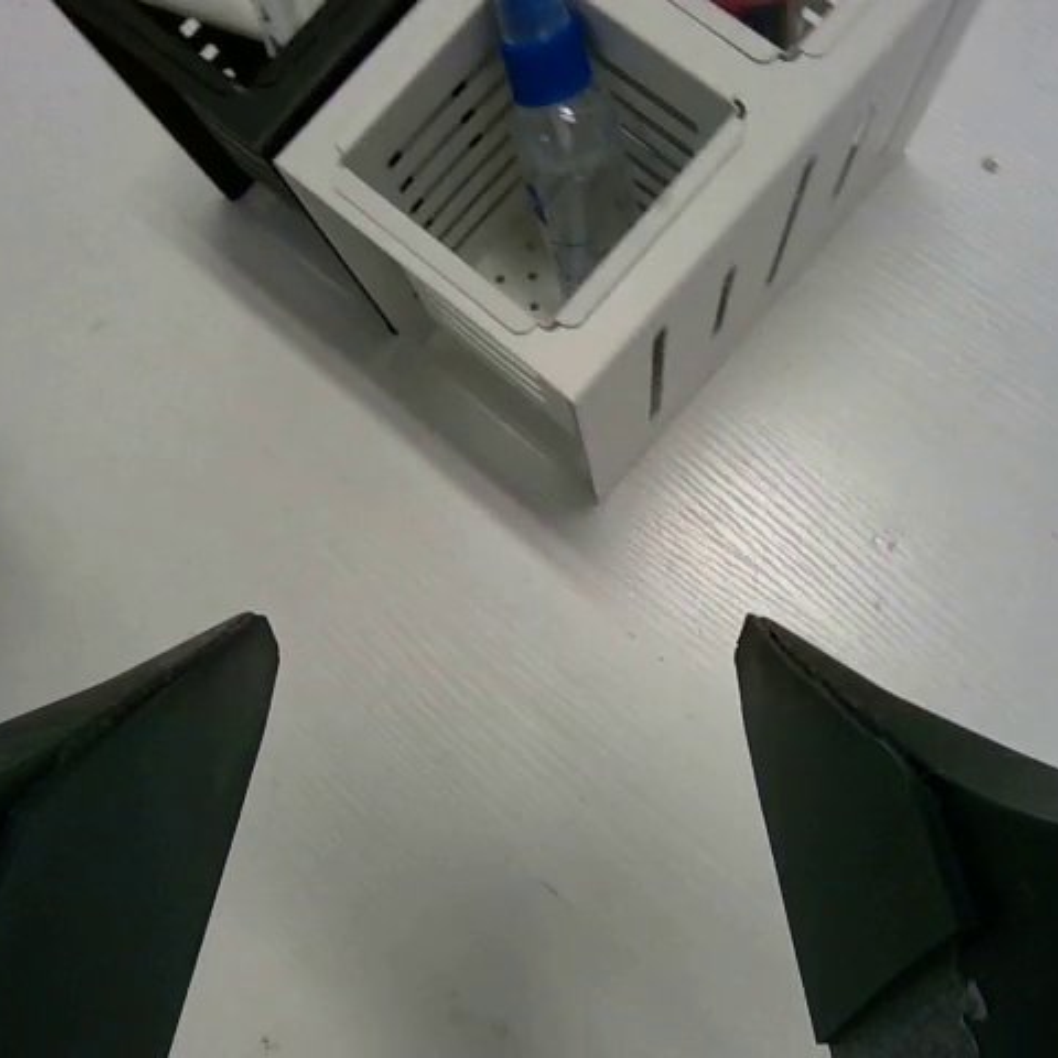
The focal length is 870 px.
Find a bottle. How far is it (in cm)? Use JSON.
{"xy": [567, 131], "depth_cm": 24.6}
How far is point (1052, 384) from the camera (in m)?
0.321
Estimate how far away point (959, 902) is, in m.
0.073
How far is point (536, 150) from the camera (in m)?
0.251
